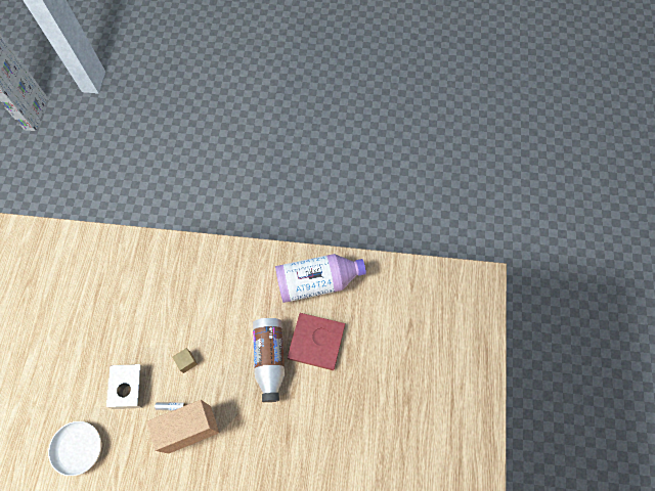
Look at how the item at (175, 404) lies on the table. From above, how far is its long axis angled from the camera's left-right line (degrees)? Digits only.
1
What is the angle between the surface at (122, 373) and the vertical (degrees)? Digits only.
90
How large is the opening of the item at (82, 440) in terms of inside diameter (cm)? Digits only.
9
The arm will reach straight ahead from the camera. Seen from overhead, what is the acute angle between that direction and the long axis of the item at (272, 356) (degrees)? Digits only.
3
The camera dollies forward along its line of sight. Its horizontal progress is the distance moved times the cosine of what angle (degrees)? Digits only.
68
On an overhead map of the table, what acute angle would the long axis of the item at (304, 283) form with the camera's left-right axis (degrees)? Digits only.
12
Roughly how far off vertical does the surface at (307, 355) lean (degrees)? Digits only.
90
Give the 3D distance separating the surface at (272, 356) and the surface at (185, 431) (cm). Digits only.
19
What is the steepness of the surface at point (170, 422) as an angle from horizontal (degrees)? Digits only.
0
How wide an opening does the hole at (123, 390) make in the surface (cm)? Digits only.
3
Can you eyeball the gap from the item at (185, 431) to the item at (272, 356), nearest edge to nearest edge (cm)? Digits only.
9
